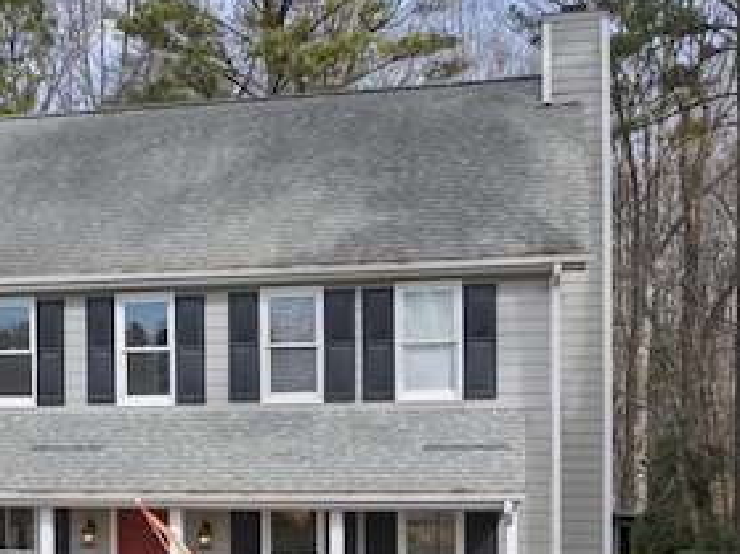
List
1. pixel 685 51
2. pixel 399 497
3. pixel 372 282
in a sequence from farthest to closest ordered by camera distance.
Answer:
pixel 685 51
pixel 372 282
pixel 399 497

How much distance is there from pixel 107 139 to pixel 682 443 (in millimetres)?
14895

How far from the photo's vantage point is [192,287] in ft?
39.8

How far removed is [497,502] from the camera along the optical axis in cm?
1006

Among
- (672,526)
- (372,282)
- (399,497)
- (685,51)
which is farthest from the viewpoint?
(685,51)

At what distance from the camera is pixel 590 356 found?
1298cm

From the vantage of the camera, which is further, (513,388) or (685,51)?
(685,51)

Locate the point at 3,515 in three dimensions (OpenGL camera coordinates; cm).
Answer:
(-456, -296, -1199)

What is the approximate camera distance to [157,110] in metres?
16.2

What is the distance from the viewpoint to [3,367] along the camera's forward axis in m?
12.4

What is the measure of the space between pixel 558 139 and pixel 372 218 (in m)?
2.90

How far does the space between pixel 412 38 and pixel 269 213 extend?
42.7 ft

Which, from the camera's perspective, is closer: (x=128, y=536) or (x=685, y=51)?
(x=128, y=536)

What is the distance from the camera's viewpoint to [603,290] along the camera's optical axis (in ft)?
42.6

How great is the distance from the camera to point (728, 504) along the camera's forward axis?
84.6 feet

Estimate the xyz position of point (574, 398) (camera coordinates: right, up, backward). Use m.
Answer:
(2.44, -1.51, -12.82)

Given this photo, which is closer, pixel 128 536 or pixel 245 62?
pixel 128 536

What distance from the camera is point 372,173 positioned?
538 inches

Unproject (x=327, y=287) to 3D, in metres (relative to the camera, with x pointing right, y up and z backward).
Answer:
(-0.51, -0.14, -11.98)

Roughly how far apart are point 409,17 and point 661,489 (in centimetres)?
1276

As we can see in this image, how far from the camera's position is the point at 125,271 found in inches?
474

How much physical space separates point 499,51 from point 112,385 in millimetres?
22084

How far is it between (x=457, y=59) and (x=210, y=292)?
15.7 meters
